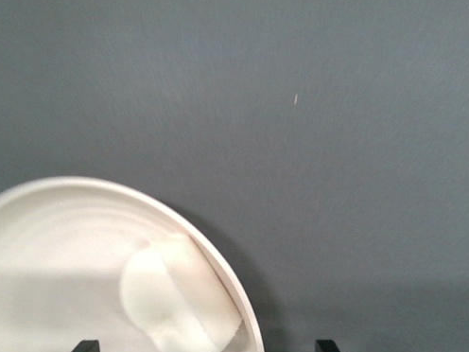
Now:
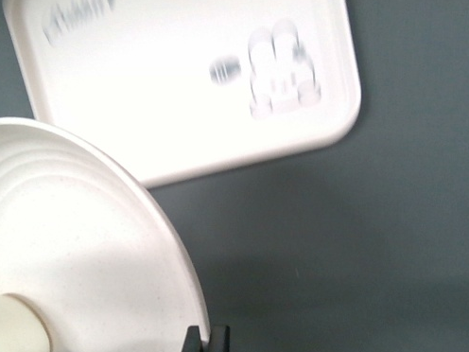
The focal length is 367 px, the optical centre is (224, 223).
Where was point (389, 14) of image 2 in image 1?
out of view
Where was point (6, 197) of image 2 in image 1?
out of view
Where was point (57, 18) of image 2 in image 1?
out of view
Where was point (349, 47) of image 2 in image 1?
out of view
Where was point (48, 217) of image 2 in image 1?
out of view
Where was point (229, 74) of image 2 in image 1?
out of view
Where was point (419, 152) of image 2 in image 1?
out of view
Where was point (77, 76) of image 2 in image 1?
out of view
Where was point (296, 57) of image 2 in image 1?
out of view
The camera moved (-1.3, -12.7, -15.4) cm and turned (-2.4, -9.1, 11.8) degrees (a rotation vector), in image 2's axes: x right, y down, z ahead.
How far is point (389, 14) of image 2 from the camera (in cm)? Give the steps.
Match in image 1: out of view, so can't triangulate
Depth by eye ~ 27.3 cm
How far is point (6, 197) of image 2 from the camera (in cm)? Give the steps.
Match in image 1: out of view, so can't triangulate
Depth by eye ~ 18.0 cm
